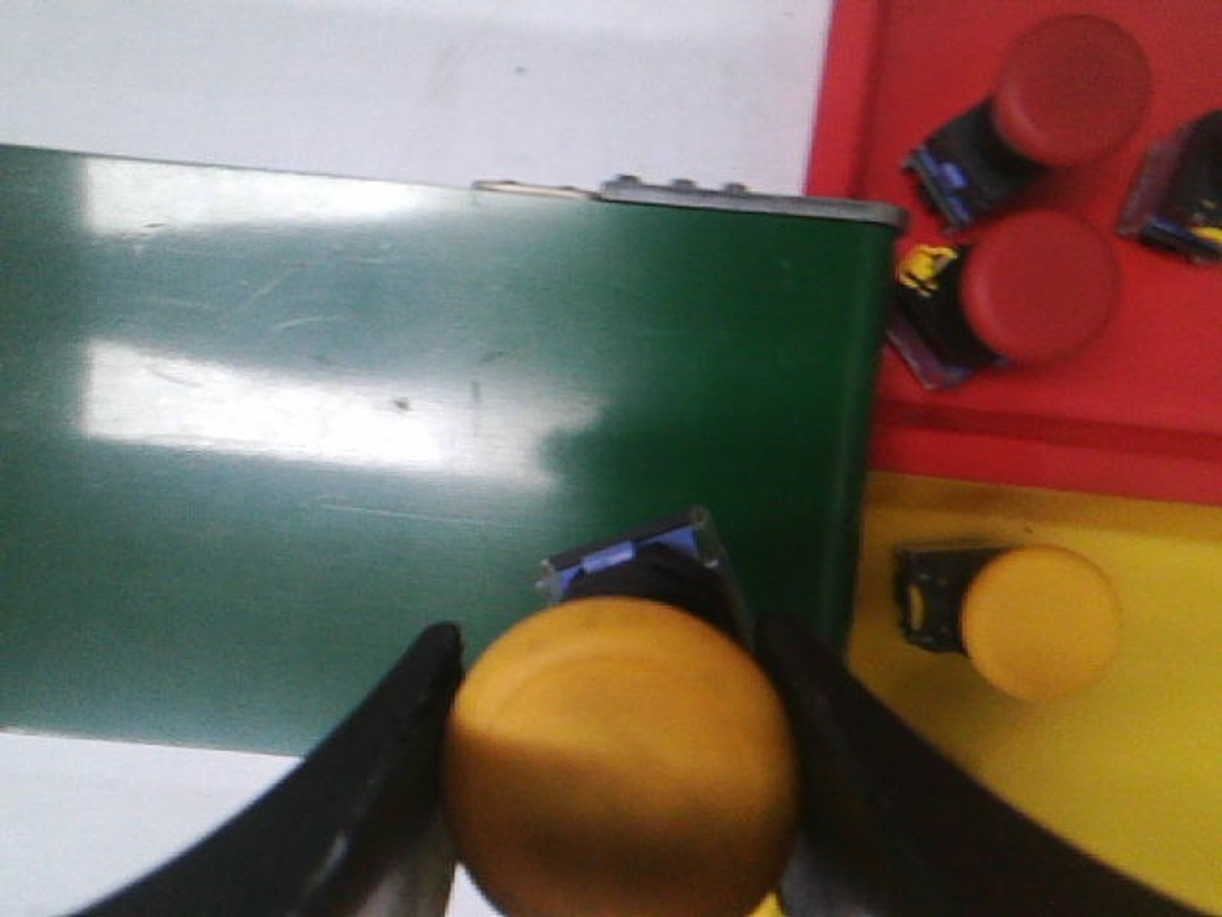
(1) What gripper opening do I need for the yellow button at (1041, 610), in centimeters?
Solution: I'd say 3.7 centimeters.
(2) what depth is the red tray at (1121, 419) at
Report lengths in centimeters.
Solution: Somewhere near 30.7 centimeters.
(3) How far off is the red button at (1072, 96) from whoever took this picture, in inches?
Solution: Estimated at 9.3 inches.
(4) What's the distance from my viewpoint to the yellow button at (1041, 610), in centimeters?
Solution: Close to 23.2 centimeters.
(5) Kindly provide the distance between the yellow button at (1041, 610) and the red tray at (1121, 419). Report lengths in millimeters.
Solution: Approximately 108 millimeters.
